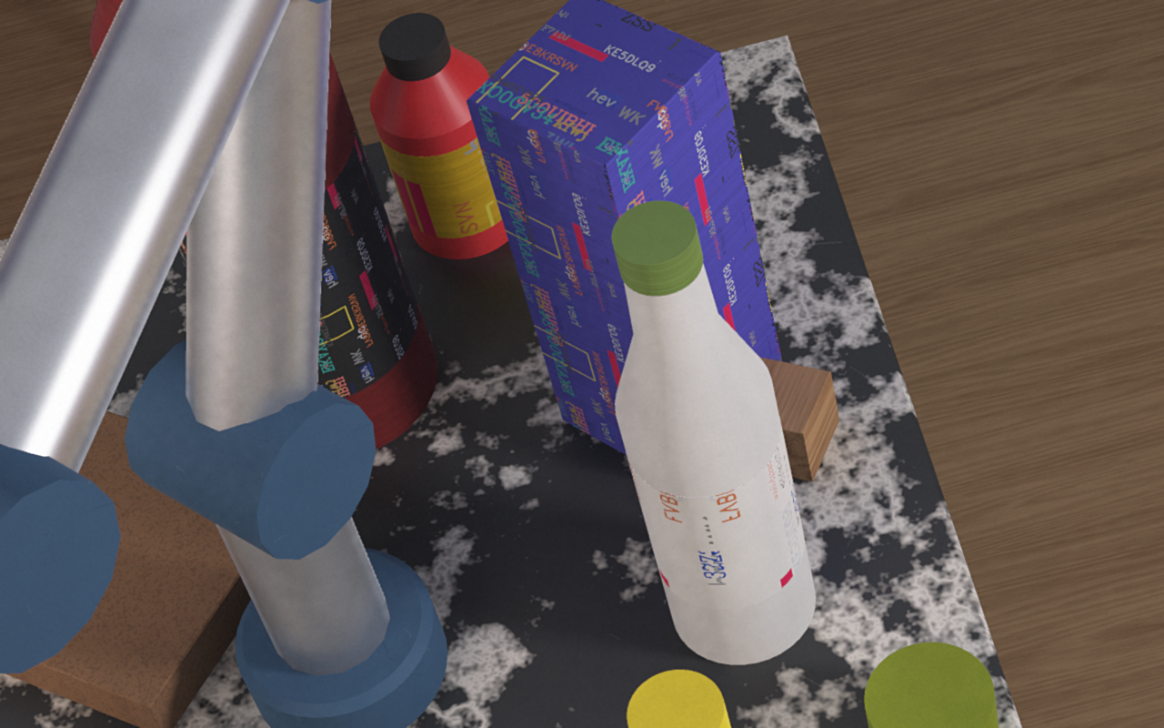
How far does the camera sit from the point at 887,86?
7.235ft

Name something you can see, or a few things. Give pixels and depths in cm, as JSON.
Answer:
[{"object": "box", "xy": [598, 156], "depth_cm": 103.0}]

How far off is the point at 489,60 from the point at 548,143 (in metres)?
1.280

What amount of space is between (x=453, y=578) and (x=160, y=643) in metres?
0.126

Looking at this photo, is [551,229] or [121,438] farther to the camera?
[121,438]

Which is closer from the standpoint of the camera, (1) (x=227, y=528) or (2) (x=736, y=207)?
(1) (x=227, y=528)

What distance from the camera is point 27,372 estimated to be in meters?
0.821

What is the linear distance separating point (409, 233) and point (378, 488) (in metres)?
0.151

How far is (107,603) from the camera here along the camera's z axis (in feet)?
3.825

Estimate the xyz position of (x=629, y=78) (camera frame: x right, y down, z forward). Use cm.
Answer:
(1.8, -10.9, 105.3)

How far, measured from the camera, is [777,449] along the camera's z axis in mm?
1040

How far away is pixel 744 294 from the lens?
1147 millimetres

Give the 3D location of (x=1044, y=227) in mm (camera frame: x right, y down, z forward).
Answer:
(350, -104, 2082)

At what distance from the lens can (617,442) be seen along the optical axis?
1194mm

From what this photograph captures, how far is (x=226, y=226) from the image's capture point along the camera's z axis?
95.8cm

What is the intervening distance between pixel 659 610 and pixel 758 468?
0.132m

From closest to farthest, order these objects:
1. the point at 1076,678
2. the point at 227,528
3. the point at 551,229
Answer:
the point at 227,528, the point at 551,229, the point at 1076,678

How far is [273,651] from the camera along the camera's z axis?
112.2 cm
